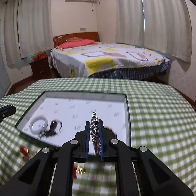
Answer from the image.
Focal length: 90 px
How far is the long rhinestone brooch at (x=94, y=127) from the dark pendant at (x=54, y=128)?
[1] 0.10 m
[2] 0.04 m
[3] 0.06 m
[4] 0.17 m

[4] 0.17 m

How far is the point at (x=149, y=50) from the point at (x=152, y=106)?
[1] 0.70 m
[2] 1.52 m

[2] 1.52 m

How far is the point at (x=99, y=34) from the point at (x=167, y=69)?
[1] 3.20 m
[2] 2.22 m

[2] 2.22 m

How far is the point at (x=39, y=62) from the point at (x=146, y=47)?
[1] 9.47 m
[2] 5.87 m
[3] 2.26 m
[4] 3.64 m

[3] 2.26 m

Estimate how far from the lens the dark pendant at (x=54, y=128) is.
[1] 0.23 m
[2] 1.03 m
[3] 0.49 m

[1] 0.23 m

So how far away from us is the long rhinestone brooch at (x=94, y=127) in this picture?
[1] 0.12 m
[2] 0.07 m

[1] 0.12 m

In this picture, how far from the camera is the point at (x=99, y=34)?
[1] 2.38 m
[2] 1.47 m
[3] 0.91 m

[1] 2.38 m

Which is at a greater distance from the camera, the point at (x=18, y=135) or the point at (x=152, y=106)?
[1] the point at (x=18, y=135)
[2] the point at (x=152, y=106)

[2] the point at (x=152, y=106)

